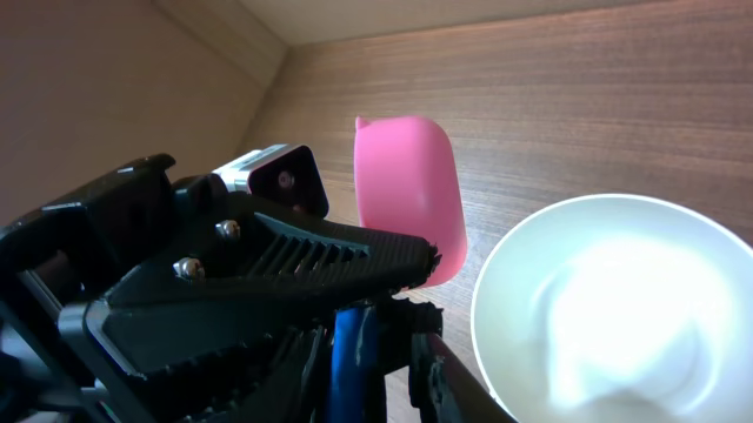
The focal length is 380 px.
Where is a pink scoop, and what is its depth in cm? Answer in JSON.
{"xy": [404, 160], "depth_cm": 12.8}
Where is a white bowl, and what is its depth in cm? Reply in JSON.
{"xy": [613, 307], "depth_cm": 28.7}
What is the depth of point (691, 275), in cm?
25.0
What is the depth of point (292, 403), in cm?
6.4
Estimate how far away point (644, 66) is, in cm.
36.9
